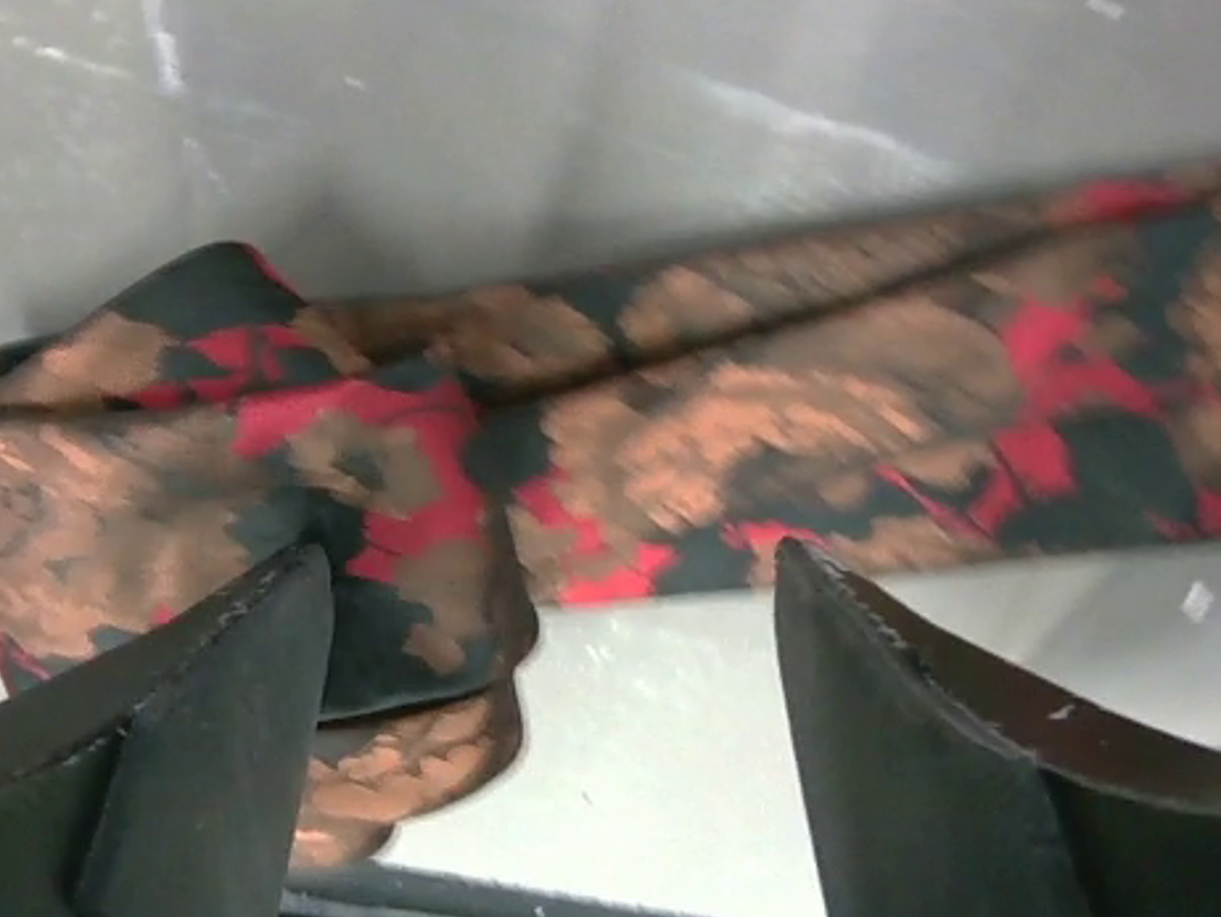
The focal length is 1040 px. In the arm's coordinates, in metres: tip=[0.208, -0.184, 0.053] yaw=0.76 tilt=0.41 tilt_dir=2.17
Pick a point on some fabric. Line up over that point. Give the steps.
Fabric: pixel (1106, 366)
Going straight down, the gripper lands at: (538, 470)
Offset right in the picture ≈ 0.095 m
Offset up in the picture ≈ 0.016 m
Picture right, in the arm's axes = (cos(yaw), sin(yaw)) = (cos(0.76), sin(0.76)) = (0.725, 0.689)
Picture up, in the arm's axes = (-sin(yaw), cos(yaw)) = (-0.689, 0.725)
Move = offset right * picture right + offset up * picture up = 0.095 * (0.725, 0.689) + 0.016 * (-0.689, 0.725) = (0.058, 0.077) m
Target = tip + move = (0.208, -0.184) + (0.058, 0.077) = (0.266, -0.107) m
Length of the move = sqrt(0.058^2 + 0.077^2) = 0.096 m
Lined up before moving (within 0.02 m)? 0.096 >= 0.02, so no
